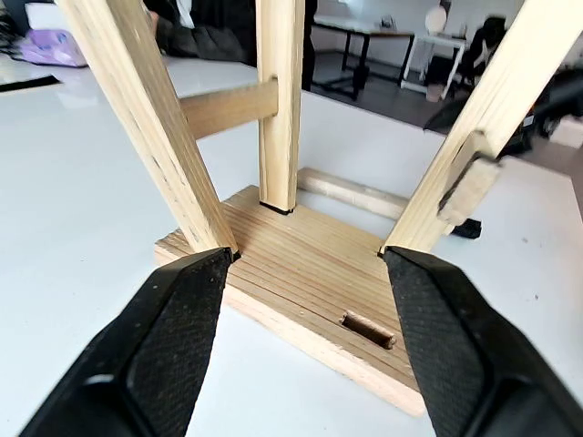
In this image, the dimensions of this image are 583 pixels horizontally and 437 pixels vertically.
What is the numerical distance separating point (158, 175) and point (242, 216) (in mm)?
118

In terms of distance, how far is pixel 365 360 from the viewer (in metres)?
0.179

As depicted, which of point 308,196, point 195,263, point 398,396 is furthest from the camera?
point 308,196

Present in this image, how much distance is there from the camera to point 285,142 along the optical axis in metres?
0.251

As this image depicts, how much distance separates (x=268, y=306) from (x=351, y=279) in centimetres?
7.6

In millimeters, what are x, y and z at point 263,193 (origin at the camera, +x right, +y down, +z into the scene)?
(-37, -44, 290)

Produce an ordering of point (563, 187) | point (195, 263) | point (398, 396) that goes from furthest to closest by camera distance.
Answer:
point (563, 187), point (398, 396), point (195, 263)

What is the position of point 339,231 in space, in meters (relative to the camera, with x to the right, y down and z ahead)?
(0.042, -0.004, 0.285)

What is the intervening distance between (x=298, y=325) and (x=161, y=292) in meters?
0.143

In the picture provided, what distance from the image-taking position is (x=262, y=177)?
0.917 ft

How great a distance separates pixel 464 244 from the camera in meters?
0.335

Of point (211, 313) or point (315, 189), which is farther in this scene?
point (315, 189)

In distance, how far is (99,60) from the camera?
4.90 inches

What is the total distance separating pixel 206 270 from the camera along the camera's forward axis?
8.3 centimetres

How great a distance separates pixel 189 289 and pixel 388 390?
0.520 feet

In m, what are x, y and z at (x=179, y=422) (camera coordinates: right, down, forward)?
(-0.028, 0.043, 0.064)

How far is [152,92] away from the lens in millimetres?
134

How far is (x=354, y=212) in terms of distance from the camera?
1.177 ft

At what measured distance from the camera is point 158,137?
149 mm

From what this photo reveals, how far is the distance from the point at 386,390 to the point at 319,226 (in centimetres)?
15.9

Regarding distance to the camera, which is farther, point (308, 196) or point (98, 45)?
point (308, 196)

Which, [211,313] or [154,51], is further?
[154,51]

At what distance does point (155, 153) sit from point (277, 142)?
0.396ft
